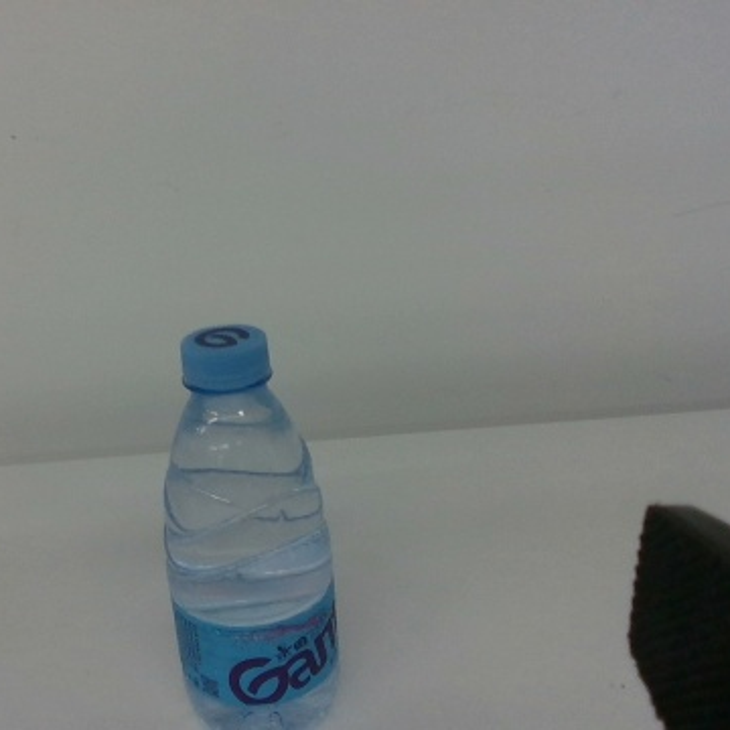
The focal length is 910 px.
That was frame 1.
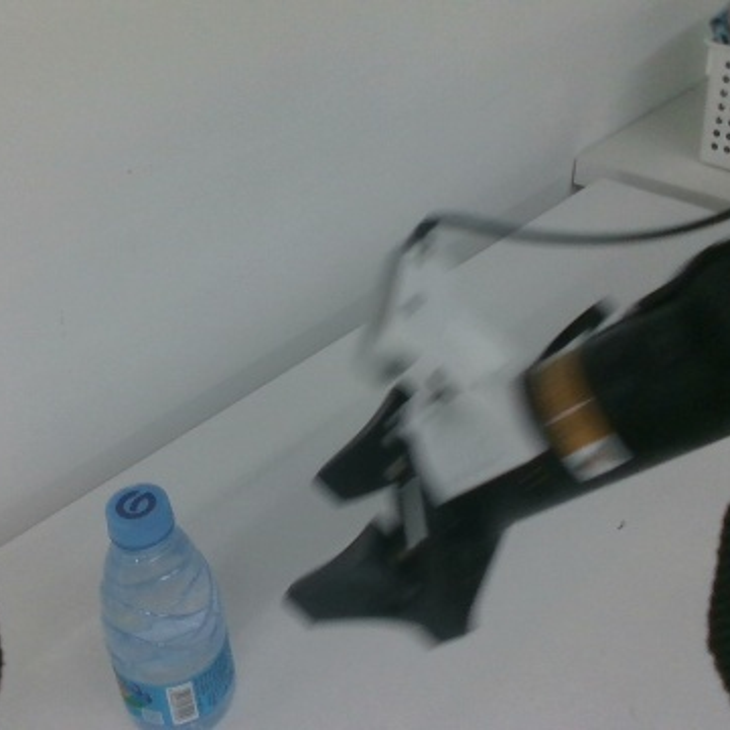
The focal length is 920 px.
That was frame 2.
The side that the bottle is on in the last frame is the left.
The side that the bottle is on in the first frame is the left.
